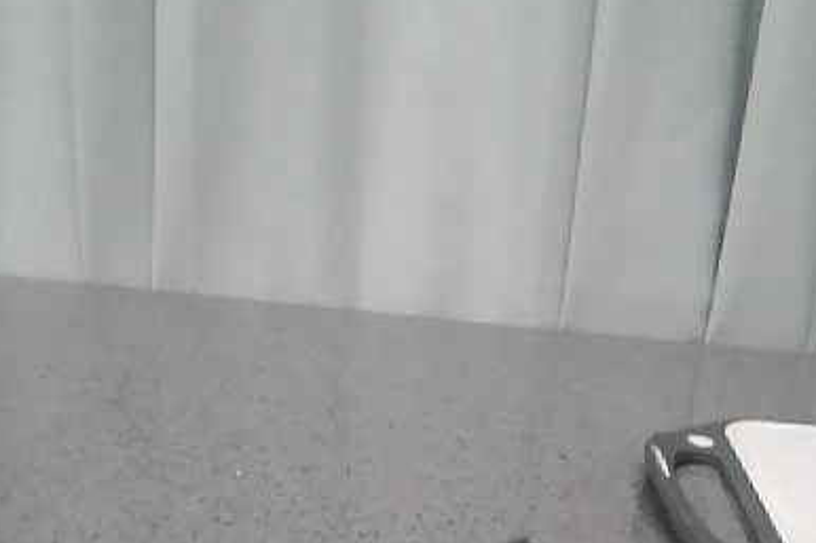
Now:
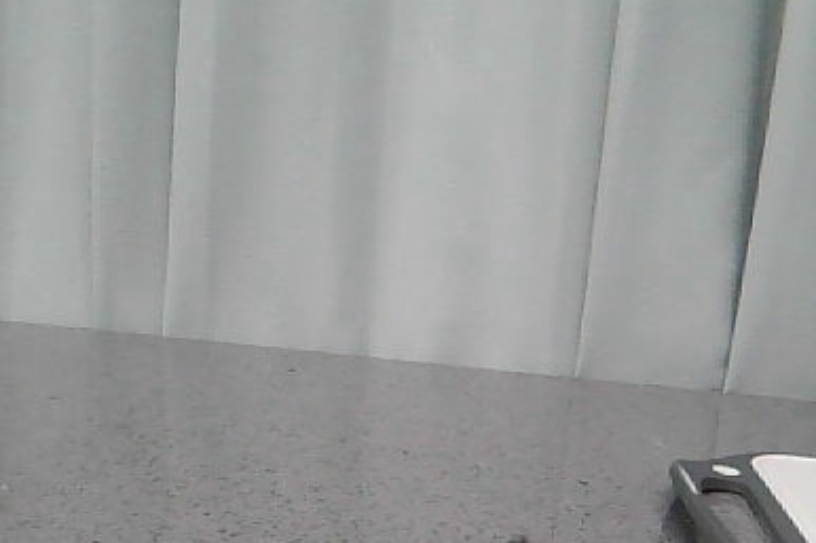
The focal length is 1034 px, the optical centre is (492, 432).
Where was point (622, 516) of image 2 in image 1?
[599, 493]
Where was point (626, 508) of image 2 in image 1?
[603, 483]
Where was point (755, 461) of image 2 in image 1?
[729, 429]
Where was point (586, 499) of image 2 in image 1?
[565, 475]
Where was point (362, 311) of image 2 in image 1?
[349, 265]
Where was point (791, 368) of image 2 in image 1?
[772, 320]
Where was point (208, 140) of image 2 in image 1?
[191, 94]
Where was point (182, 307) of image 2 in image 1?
[171, 261]
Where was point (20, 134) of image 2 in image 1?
[1, 88]
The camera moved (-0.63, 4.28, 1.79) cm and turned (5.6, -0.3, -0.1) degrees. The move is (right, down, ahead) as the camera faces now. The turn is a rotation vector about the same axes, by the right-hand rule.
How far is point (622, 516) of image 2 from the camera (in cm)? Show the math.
Same point in image 1: (599, 493)
Lens distortion: small
Corrected for the turn = (599, 493) rotated by (-5.6, 0.3, 0.1) degrees = (605, 596)
Parallax in y = 596 - 516 = 80 px
Pixels from centre = 596 - 432 = 164 px
Depth = (focal length * move down - pixels from centre * move ahead) / parallax = (1034 * 4.28 - 164 * 1.79) / 80 = (4425.52 - 293.56) / 80 = 4131.96 / 80 = 51.6 cm
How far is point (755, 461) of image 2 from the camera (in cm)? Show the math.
Same point in image 1: (729, 429)
Lens distortion: small
Corrected for the turn = (729, 429) rotated by (-5.6, 0.3, 0.1) degrees = (736, 531)
Parallax in y = 531 - 461 = 70 px
Pixels from centre = 531 - 432 = 99 px
Depth = (focal length * move down - pixels from centre * move ahead) / parallax = (1034 * 4.28 - 99 * 1.79) / 70 = (4425.52 - 177.21) / 70 = 4248.31 / 70 = 60.7 cm
